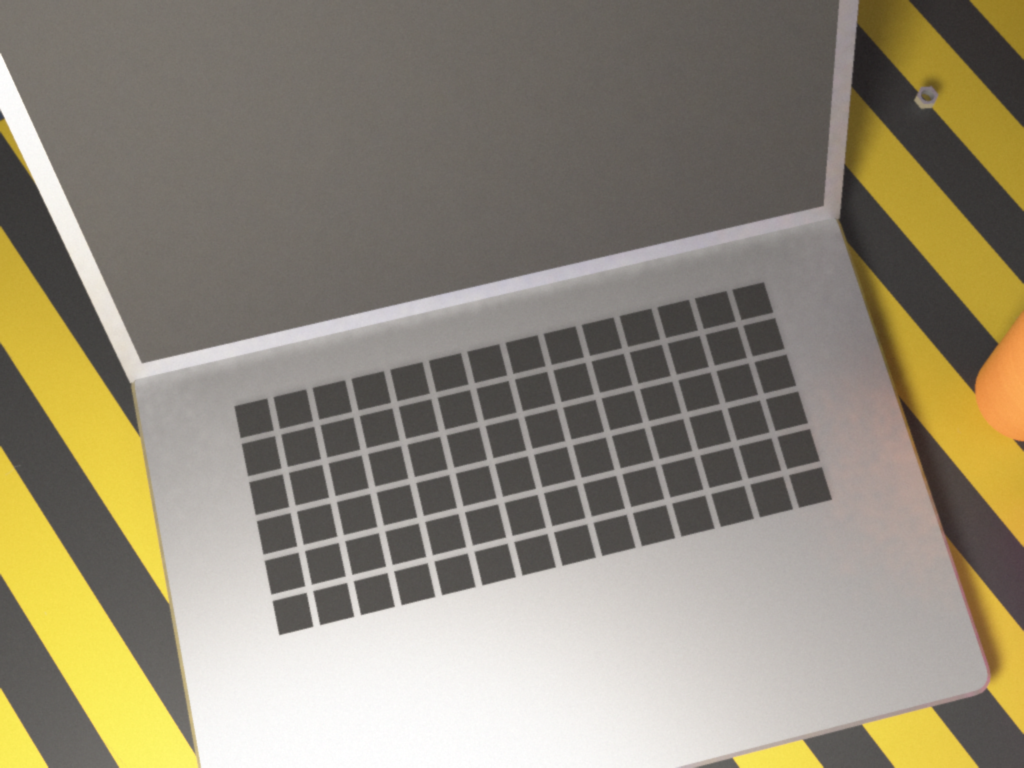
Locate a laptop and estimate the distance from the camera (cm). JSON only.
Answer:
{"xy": [497, 373], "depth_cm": 65.1}

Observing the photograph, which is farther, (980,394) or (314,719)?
(980,394)

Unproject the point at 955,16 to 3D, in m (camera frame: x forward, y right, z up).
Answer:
(0.718, 0.234, 0.194)

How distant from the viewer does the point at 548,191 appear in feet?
2.042

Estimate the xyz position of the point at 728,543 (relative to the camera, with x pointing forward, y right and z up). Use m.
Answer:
(0.630, 0.100, -0.074)

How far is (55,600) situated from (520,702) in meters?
0.223

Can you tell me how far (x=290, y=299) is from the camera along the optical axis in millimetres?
636

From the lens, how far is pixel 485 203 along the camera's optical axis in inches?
24.39

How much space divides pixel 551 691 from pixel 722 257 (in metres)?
0.225

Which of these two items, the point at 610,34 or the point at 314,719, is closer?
the point at 610,34

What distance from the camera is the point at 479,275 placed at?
65.0 centimetres

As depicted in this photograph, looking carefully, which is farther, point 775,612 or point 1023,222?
point 1023,222

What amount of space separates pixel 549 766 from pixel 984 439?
0.260 meters

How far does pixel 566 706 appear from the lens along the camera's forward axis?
610mm

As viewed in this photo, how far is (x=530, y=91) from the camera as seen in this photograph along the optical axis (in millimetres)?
581

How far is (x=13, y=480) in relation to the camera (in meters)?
0.650

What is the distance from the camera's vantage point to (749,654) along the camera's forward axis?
616 mm

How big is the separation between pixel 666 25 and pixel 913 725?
332mm
